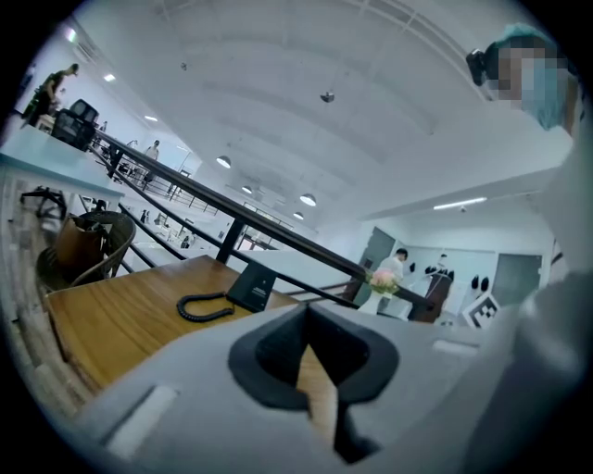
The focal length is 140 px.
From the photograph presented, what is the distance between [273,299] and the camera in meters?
0.66

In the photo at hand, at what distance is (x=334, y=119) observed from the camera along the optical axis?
2.85m

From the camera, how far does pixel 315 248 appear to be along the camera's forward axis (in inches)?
33.89

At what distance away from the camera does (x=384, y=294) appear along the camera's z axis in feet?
2.03

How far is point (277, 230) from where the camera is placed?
838 mm

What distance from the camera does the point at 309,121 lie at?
3225 millimetres

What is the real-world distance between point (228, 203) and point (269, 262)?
1.69m

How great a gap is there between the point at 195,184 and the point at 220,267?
23.34 inches

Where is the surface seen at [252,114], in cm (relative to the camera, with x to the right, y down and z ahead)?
(-151.6, -392.4, 351.6)

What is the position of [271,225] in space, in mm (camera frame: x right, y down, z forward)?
(-169, -66, 837)

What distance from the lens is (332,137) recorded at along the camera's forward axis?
3384 millimetres

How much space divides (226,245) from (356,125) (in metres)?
3.79

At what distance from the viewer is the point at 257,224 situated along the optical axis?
0.82 metres

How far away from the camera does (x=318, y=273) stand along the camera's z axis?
270.1 cm

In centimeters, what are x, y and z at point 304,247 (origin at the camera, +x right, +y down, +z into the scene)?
(2.8, 7.1, 85.7)

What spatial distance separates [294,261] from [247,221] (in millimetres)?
1827
